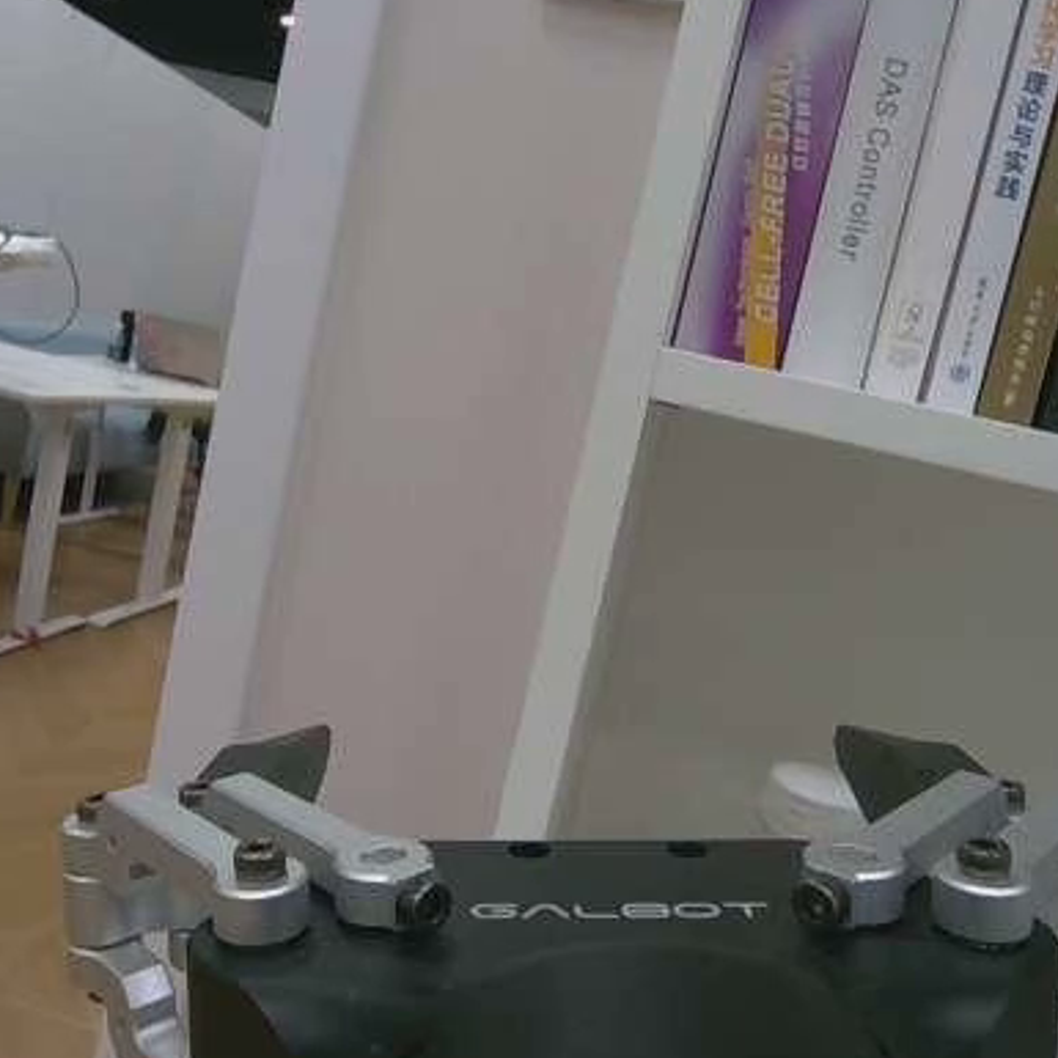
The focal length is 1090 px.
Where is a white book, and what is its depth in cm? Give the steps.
Position in the image: (913, 1)
Edge pixels: (836, 146), (914, 165)
Size in the image = sqrt((914 - 836)^2 + (165 - 146)^2) = 80 px
Actual size ≈ 2.9 cm
Depth = focal length * actual size / size in the image = 1090 * 2.9 / 80 = 39.5 cm
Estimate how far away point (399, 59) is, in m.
0.618
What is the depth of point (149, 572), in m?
3.507
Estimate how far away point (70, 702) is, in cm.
264.7
